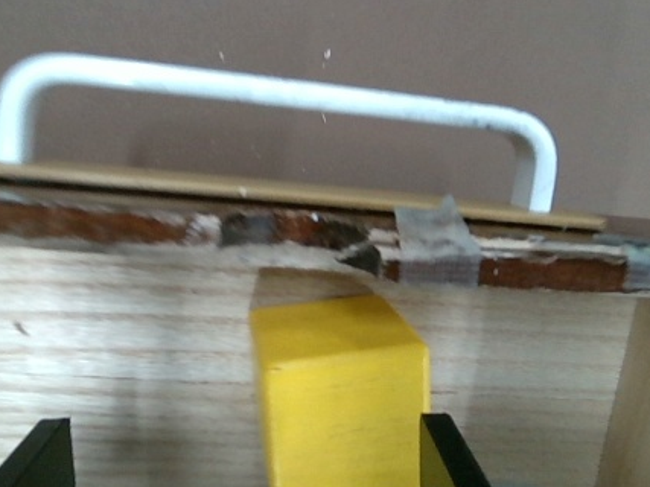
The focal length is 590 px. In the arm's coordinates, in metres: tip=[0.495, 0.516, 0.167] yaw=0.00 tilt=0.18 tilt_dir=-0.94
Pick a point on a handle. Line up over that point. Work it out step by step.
Handle: at (41, 72)
Going straight down, the gripper lands at: (240, 343)
Offset right in the picture ≈ -0.051 m
Offset up in the picture ≈ 0.097 m
Picture right, in the arm's axes = (cos(yaw), sin(yaw)) = (cos(0.00), sin(0.00)) = (1.000, 0.000)
Picture up, in the arm's axes = (-sin(yaw), cos(yaw)) = (0.000, 1.000)
Move = offset right · picture right + offset up · picture up = -0.051 · (1.000, 0.000) + 0.097 · (0.000, 1.000) = (-0.051, 0.097) m
New position = tip + move = (0.495, 0.516) + (-0.051, 0.097) = (0.444, 0.613) m
Distance to move = √((-0.051)² + 0.097²) = 0.110 m
Lined up already (within 0.02 m)? 0.110 ≥ 0.02, so no
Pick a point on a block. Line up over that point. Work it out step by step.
Block: at (341, 366)
Going straight down, the gripper lands at: (240, 343)
Offset right in the picture ≈ 0.026 m
Offset up in the picture ≈ 0.017 m (measured in the arm's xy plane; from this camera angle, the point appears below the landing spot)
Picture right, in the arm's axes = (cos(yaw), sin(yaw)) = (cos(0.00), sin(0.00)) = (1.000, 0.000)
Picture up, in the arm's axes = (-sin(yaw), cos(yaw)) = (0.000, 1.000)
Move = offset right · picture right + offset up · picture up = 0.026 · (1.000, 0.000) + 0.017 · (0.000, 1.000) = (0.026, 0.017) m
New position = tip + move = (0.495, 0.516) + (0.026, 0.017) = (0.521, 0.533) m
Distance to move = √(0.026² + 0.017²) = 0.031 m
Lined up already (within 0.02 m)? 0.031 ≥ 0.02, so no
